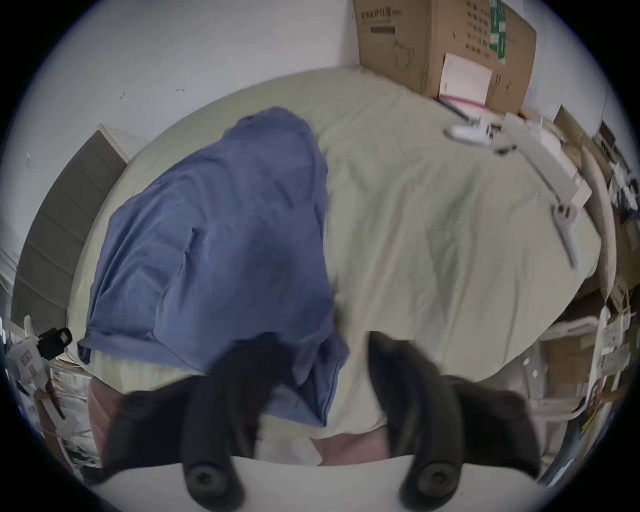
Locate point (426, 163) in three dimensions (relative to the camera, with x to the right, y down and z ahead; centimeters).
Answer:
(15.7, -13.7, 22.9)

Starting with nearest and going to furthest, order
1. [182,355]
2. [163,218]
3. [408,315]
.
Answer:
[408,315], [182,355], [163,218]

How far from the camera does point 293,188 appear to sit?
0.234 m

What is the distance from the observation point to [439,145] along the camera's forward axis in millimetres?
248

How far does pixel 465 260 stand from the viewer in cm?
16.3

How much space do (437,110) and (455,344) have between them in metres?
0.500

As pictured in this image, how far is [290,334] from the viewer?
0.590 ft

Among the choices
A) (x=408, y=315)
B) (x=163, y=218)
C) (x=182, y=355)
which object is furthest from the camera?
(x=163, y=218)

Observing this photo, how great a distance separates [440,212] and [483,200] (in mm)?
88

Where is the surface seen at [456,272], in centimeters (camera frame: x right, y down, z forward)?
(13.8, 1.6, 16.0)

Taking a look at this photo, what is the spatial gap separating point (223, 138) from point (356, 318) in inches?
16.87

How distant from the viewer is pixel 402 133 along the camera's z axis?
26.8 centimetres

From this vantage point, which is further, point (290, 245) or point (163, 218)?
point (163, 218)

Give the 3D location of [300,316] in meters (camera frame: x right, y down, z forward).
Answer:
(-0.020, 0.062, 0.188)

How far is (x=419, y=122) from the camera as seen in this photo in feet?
0.939

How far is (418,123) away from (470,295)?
338mm

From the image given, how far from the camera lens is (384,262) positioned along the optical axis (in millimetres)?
176

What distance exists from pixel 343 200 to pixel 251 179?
140 millimetres

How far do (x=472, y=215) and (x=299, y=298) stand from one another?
23.3 cm

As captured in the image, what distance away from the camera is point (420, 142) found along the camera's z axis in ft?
0.831

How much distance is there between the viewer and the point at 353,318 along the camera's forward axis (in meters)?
0.159

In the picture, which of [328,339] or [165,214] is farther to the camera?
[165,214]

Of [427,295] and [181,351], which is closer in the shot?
[427,295]
